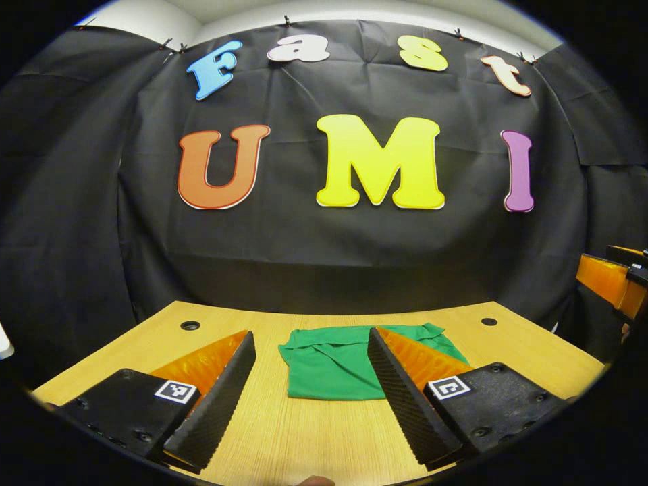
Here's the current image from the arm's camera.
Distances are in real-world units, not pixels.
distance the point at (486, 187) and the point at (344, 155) Roughly 42.9cm in a straight line.
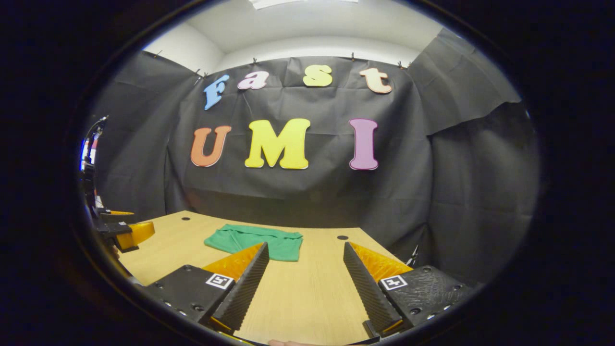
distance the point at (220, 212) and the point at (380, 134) Roughly 103.9cm in a straight line.
